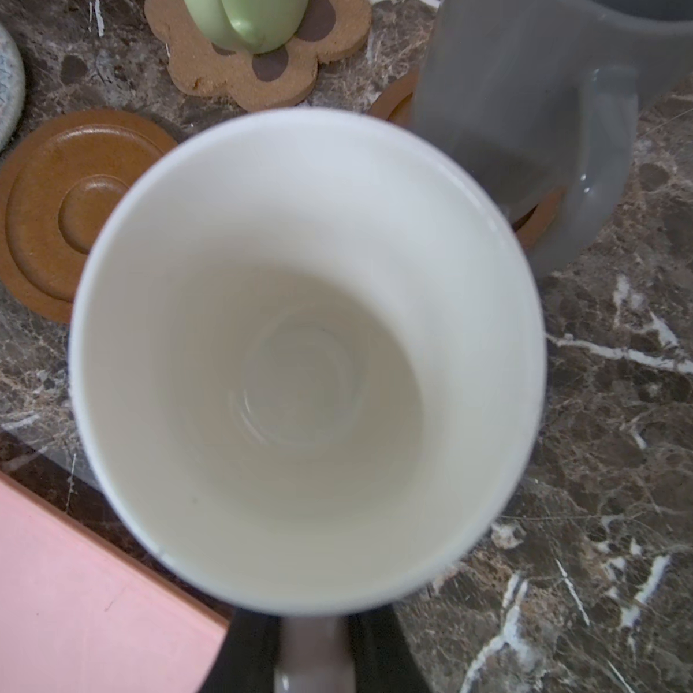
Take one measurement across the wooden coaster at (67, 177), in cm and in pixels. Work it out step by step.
Real size ≈ 10.3 cm
Opposite edges: (8, 289), (116, 110)
Size in pixels = √((116 - 8)² + (289 - 110)²) = 209 px
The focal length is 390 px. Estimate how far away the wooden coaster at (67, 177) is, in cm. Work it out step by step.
Distance from the camera = focal length · real size / size in pixels = 390 · 10.3 / 209 = 19.2 cm
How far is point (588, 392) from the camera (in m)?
0.200
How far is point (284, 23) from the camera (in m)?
0.202
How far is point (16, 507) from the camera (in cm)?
18.5
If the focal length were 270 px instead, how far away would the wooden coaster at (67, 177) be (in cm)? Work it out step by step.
Distance from the camera = focal length · real size / size in pixels = 270 · 10.3 / 209 = 13.3 cm
